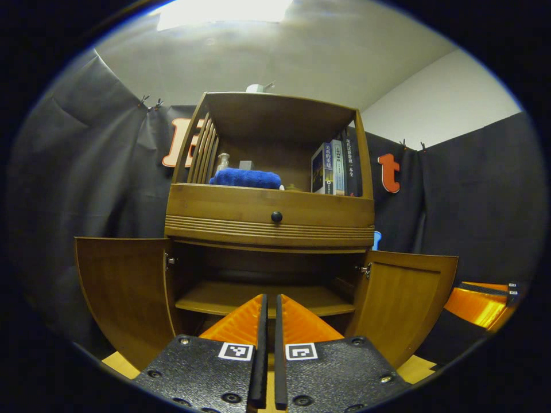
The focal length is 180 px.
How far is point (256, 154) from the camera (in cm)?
78.9
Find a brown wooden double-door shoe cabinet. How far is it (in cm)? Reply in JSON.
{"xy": [270, 218], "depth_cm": 41.3}
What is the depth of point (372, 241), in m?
0.431
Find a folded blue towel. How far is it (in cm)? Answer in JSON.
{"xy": [245, 178], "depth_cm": 44.8}
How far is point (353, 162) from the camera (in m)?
0.564
